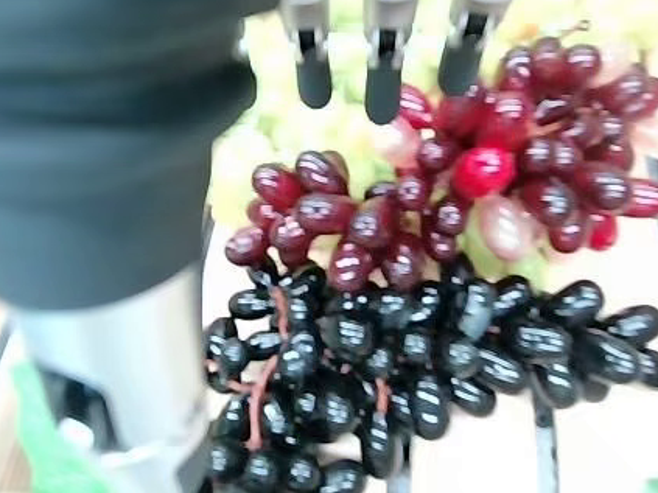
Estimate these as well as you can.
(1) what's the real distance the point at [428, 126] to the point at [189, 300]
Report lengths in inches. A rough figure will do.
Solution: 8
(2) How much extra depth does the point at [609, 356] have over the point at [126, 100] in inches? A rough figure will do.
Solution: 7
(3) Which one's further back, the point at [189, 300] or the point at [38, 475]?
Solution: point at [38, 475]
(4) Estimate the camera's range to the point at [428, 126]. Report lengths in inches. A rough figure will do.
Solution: 9
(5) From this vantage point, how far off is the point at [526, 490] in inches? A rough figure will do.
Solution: 10
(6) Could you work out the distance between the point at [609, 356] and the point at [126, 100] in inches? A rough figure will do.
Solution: 9
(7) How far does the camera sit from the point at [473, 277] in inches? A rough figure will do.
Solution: 9
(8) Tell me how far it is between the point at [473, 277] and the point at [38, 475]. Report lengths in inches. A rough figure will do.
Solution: 8
